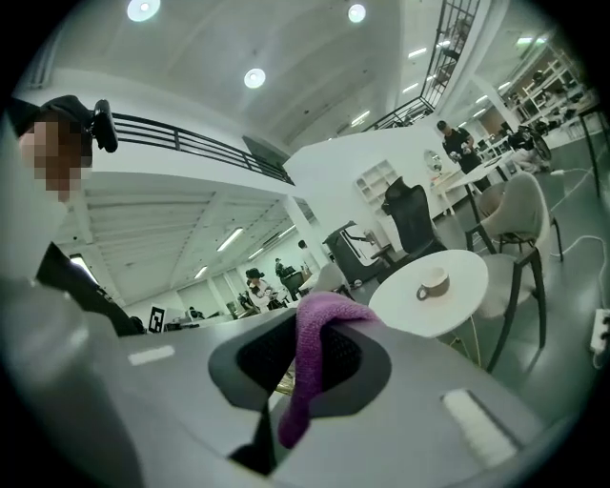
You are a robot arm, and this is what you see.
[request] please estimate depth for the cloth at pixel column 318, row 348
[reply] Looks like 8.4 cm.
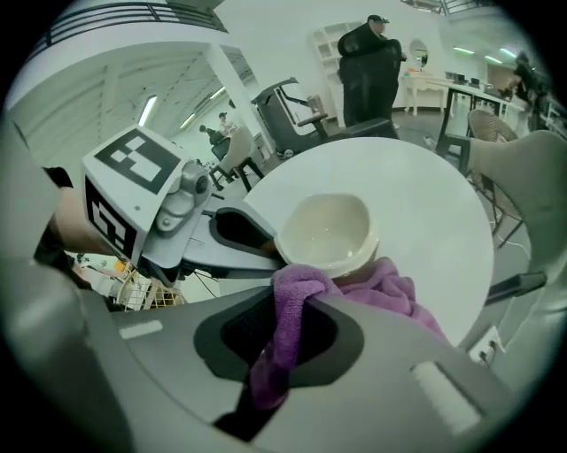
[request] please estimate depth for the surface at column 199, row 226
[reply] Looks like 10.5 cm.
